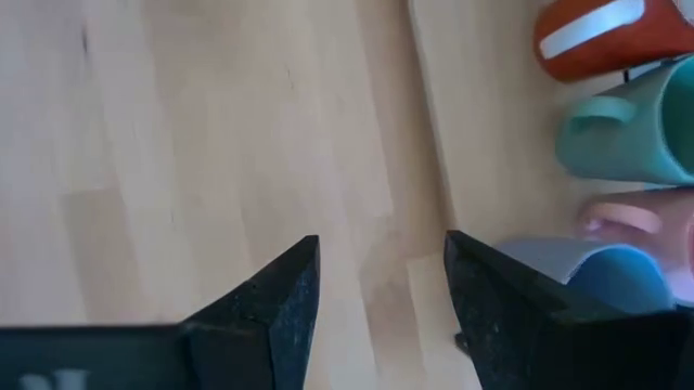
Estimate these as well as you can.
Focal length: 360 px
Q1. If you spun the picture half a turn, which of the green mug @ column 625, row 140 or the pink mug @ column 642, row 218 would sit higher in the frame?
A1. the pink mug

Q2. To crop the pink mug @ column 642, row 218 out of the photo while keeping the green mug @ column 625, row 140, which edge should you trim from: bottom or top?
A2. bottom

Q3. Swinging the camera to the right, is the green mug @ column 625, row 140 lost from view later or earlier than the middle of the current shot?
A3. later

